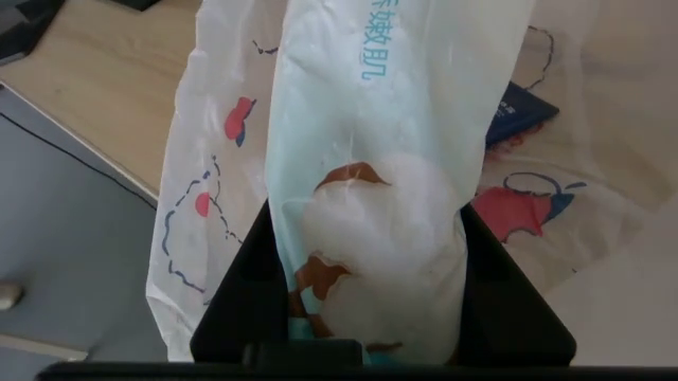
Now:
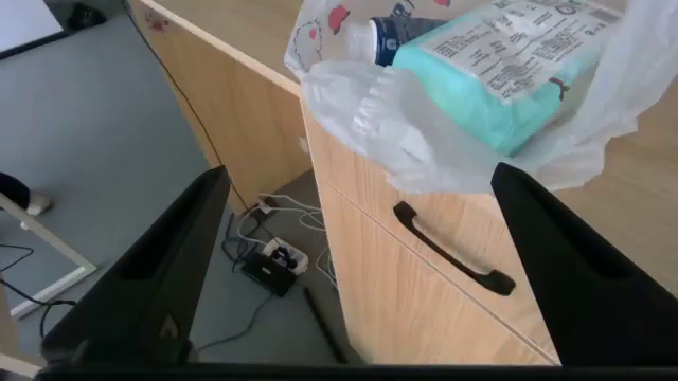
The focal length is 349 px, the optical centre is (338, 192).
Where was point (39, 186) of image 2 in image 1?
[8, 270]
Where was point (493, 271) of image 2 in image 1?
out of view
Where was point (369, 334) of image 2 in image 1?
out of view
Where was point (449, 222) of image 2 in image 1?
out of view
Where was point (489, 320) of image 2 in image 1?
out of view
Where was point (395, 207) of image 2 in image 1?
out of view
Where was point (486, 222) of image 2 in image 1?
out of view
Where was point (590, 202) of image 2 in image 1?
out of view
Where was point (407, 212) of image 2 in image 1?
out of view
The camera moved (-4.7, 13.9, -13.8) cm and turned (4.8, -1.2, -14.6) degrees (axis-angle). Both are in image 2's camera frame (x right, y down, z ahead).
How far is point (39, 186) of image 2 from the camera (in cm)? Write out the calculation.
Match in image 1: (8, 270)
Lens distortion: small
Without the rotation = (8, 270) rotated by (-4.8, 1.2, 14.6) degrees = (5, 214)
Disparity in x = 5 − 39 = -34 px
Pixels from centre = 5 − 338 = -333 px
Depth = (focal length × move right − pixels from centre × move ahead) / disparity = (349 × (-4.7) − (-333) × (-13.8)) / (-34) = (-1640.3 − 4595.4) / (-34) = -6235.7 / (-34) = 183.4 cm
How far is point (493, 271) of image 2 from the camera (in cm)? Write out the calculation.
Match in image 1: out of view, so can't triangulate
Depth ≈ 30.2 cm
